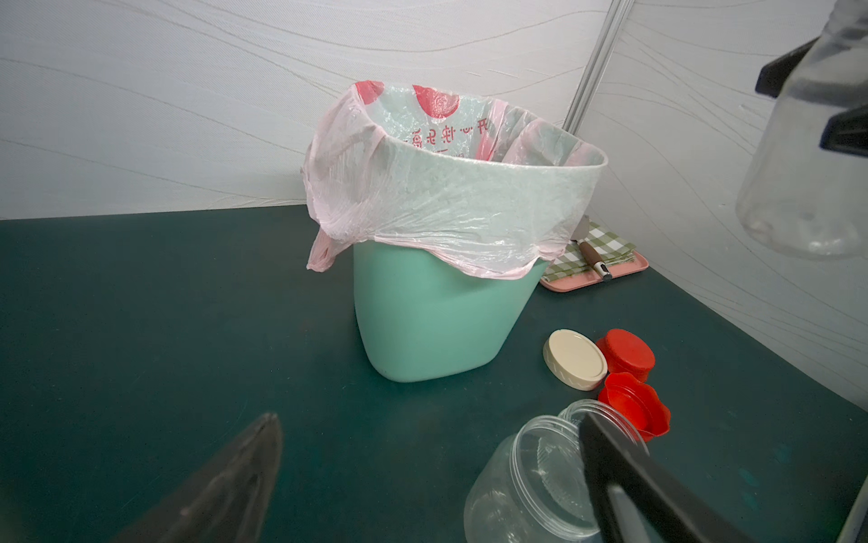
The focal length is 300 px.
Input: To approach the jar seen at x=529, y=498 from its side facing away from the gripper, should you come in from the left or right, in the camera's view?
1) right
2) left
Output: 1
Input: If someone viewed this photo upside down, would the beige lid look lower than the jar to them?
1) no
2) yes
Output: 2
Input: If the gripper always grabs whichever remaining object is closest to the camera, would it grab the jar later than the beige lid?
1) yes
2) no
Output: 2
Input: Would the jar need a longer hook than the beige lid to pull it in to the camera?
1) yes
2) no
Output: 2
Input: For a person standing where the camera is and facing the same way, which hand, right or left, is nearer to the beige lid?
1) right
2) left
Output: 1
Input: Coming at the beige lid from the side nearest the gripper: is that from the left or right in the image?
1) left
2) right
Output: 1
